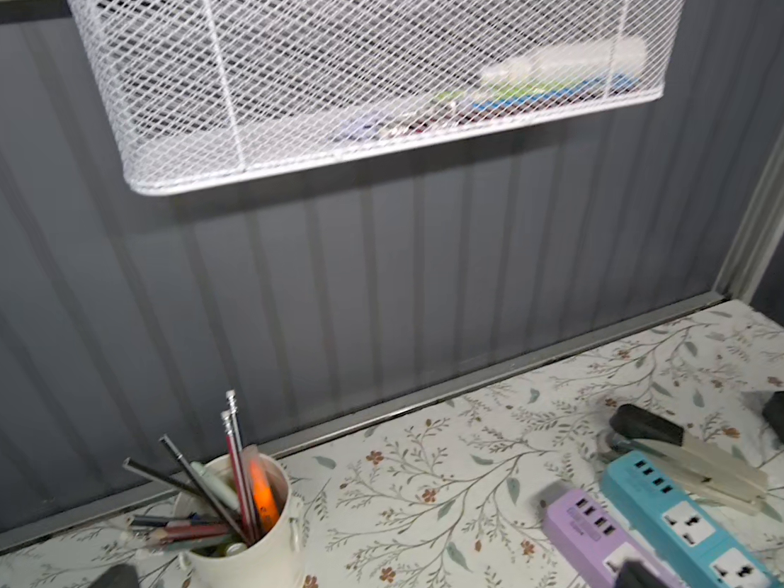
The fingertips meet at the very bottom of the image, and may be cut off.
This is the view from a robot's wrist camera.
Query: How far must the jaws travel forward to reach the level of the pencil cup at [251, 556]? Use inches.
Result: 7.3 in
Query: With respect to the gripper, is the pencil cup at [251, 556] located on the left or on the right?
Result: left
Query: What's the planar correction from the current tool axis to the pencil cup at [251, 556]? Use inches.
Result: left 3.6 in; down 9.0 in
